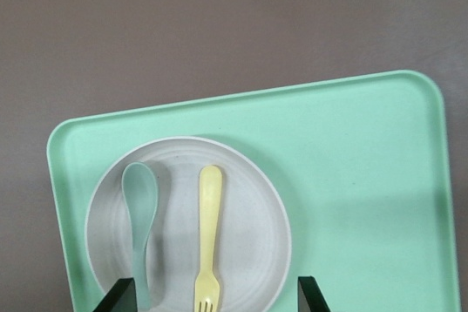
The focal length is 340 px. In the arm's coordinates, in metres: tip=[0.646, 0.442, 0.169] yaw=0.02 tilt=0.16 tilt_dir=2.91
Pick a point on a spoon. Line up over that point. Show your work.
Spoon: pixel (139, 179)
Going straight down, the gripper lands at: (253, 214)
Offset right in the image: about -0.109 m
Offset up in the image: about 0.034 m
Image right, in the arm's axes = (cos(yaw), sin(yaw)) = (cos(0.02), sin(0.02)) = (1.000, 0.020)
Image up, in the arm's axes = (-sin(yaw), cos(yaw)) = (-0.020, 1.000)
Move = offset right * image right + offset up * image up = -0.109 * (1.000, 0.020) + 0.034 * (-0.020, 1.000) = (-0.110, 0.032) m
New position = tip + move = (0.646, 0.442) + (-0.110, 0.032) = (0.536, 0.474) m
Length of the move = sqrt((-0.110)^2 + 0.032^2) = 0.115 m
Lined up before the move (within 0.02 m)? 0.115 >= 0.02, so no
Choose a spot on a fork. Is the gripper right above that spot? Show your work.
Fork: pixel (206, 286)
Going straight down, the gripper lands at: (253, 214)
Offset right in the image: about -0.045 m
Offset up in the image: about -0.071 m
Image right, in the arm's axes = (cos(yaw), sin(yaw)) = (cos(0.02), sin(0.02)) = (1.000, 0.020)
Image up, in the arm's axes = (-sin(yaw), cos(yaw)) = (-0.020, 1.000)
Move = offset right * image right + offset up * image up = -0.045 * (1.000, 0.020) + (-0.071) * (-0.020, 1.000) = (-0.044, -0.072) m
New position = tip + move = (0.646, 0.442) + (-0.044, -0.072) = (0.602, 0.370) m
Length of the move = sqrt((-0.044)^2 + (-0.072)^2) = 0.084 m
Lined up (within 0.02 m)? 0.084 >= 0.02, so no
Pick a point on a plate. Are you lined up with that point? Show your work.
Plate: pixel (253, 241)
Going straight down, the gripper lands at: (253, 214)
Offset right in the image: about -0.001 m
Offset up in the image: about -0.028 m
Image right, in the arm's axes = (cos(yaw), sin(yaw)) = (cos(0.02), sin(0.02)) = (1.000, 0.020)
Image up, in the arm's axes = (-sin(yaw), cos(yaw)) = (-0.020, 1.000)
Move = offset right * image right + offset up * image up = -0.001 * (1.000, 0.020) + (-0.028) * (-0.020, 1.000) = (0.000, -0.028) m
New position = tip + move = (0.646, 0.442) + (0.000, -0.028) = (0.646, 0.414) m
Length of the move = sqrt(0.000^2 + (-0.028)^2) = 0.028 m
Lined up (within 0.02 m)? 0.028 >= 0.02, so no
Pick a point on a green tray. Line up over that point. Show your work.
Green tray: pixel (352, 150)
Going straight down, the gripper lands at: (253, 214)
Offset right in the image: about 0.092 m
Offset up in the image: about 0.060 m
Image right, in the arm's axes = (cos(yaw), sin(yaw)) = (cos(0.02), sin(0.02)) = (1.000, 0.020)
Image up, in the arm's axes = (-sin(yaw), cos(yaw)) = (-0.020, 1.000)
Move = offset right * image right + offset up * image up = 0.092 * (1.000, 0.020) + 0.060 * (-0.020, 1.000) = (0.091, 0.062) m
New position = tip + move = (0.646, 0.442) + (0.091, 0.062) = (0.737, 0.504) m
Length of the move = sqrt(0.091^2 + 0.062^2) = 0.110 m
Lined up before the move (within 0.02 m)? 0.110 >= 0.02, so no
